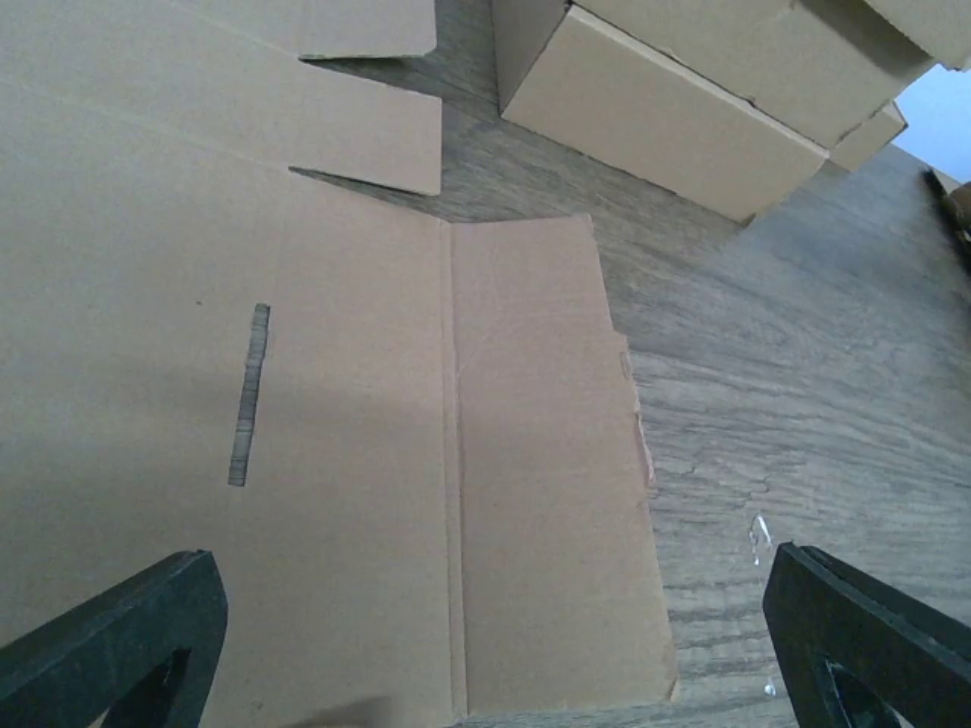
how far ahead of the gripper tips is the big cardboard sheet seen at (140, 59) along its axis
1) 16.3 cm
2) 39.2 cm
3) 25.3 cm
1)

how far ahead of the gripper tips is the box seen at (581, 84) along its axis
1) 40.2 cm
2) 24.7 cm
2)

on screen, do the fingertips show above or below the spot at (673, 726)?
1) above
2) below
1)

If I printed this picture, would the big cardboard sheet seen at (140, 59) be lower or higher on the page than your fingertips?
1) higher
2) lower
1)

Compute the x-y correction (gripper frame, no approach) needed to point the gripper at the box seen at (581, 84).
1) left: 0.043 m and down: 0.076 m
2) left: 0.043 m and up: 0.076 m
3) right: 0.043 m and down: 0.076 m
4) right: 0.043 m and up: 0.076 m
4)

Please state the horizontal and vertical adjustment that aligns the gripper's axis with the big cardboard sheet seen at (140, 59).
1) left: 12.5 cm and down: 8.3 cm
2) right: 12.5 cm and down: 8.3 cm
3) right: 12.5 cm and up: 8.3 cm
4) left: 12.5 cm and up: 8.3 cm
4)

